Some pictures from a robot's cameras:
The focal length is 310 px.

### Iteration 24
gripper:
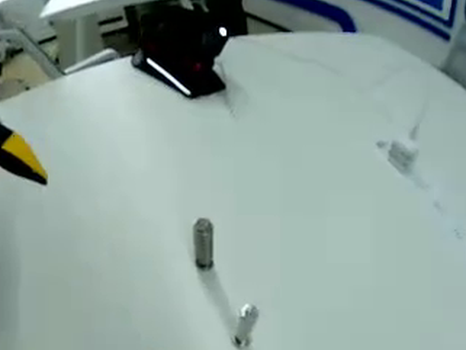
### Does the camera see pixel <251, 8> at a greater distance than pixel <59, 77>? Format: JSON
{"result": true}

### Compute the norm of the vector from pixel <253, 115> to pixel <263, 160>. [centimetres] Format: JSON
{"result_cm": 10.2}

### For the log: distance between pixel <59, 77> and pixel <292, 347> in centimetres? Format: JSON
{"result_cm": 72.5}


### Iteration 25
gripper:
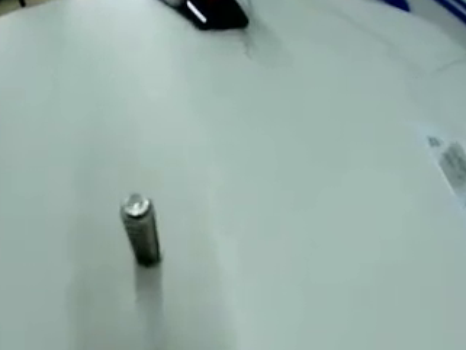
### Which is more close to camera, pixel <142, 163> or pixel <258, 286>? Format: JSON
{"result": "pixel <258, 286>"}

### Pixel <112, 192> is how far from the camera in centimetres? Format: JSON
{"result_cm": 19.4}

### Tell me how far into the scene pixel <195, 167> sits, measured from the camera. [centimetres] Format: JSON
{"result_cm": 21.5}

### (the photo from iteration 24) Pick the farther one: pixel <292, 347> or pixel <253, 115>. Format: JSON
{"result": "pixel <253, 115>"}

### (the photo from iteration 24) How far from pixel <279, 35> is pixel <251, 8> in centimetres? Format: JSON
{"result_cm": 326.8}

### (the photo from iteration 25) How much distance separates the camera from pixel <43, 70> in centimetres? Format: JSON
{"result_cm": 28.3}

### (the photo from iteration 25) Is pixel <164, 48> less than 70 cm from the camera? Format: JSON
{"result": true}

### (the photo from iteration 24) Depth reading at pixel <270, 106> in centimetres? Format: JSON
{"result_cm": 46.6}

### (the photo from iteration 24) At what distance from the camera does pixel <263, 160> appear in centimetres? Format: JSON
{"result_cm": 36.9}

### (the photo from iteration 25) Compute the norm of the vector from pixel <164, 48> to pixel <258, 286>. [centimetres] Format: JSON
{"result_cm": 27.1}

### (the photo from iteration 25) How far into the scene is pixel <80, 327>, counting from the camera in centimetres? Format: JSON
{"result_cm": 13.6}

